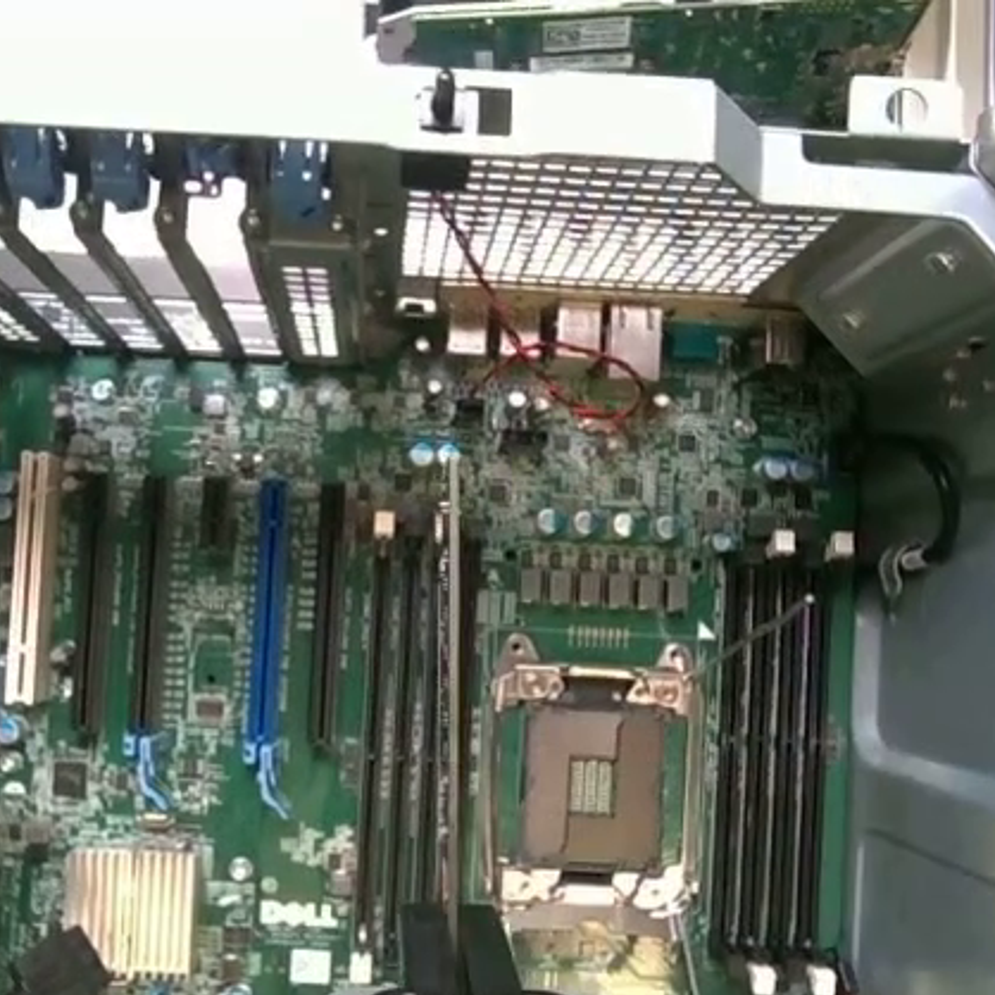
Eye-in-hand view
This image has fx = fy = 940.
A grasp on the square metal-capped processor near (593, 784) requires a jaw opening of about 48 mm.
